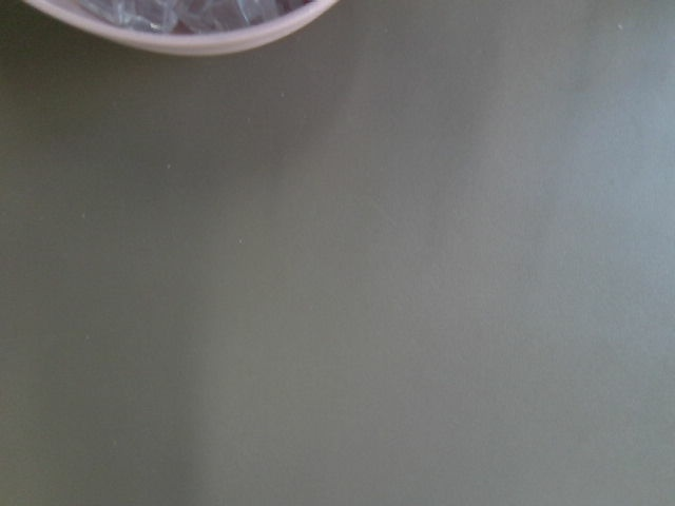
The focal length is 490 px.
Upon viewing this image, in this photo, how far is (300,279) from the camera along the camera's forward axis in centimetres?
28.8

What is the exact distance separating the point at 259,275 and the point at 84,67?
147mm

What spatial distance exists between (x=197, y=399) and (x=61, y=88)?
0.189 meters

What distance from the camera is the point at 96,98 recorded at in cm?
26.5

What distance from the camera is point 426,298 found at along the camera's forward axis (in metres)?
0.299

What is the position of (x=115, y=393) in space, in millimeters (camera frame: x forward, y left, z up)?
(280, 128, -82)

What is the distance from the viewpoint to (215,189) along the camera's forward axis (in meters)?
0.278

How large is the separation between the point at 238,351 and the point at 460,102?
19.8 cm

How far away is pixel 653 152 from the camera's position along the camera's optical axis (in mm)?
310

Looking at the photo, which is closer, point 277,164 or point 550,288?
point 277,164

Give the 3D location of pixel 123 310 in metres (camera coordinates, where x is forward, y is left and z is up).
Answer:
(0.277, 0.122, -0.034)

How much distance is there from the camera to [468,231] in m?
0.299

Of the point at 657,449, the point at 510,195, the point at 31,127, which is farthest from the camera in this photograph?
the point at 657,449

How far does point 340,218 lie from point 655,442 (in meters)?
0.263

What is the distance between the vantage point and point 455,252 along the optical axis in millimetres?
299

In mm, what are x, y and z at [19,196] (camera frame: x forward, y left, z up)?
(264, 174, 30)

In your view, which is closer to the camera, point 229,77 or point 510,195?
point 229,77

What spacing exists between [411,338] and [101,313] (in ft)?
0.595

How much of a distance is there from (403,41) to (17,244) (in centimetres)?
24.5

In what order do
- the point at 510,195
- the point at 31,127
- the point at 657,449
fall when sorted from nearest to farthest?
1. the point at 31,127
2. the point at 510,195
3. the point at 657,449

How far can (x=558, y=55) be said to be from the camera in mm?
297

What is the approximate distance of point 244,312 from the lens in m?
0.286
